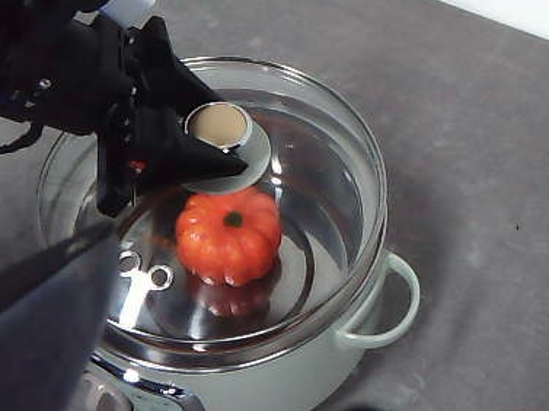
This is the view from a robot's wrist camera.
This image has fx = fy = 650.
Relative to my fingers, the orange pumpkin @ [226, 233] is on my left.
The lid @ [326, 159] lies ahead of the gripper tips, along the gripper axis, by three hundred sixty-six millimetres.
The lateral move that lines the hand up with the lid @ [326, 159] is eighteen millimetres to the left.
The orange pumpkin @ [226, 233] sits four hundred eighty-three millimetres from the camera.
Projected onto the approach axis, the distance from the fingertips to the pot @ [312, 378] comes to two hundred twenty-nine millimetres.
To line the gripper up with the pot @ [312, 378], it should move twenty-five millimetres to the left and two hundred fifty-one millimetres down.
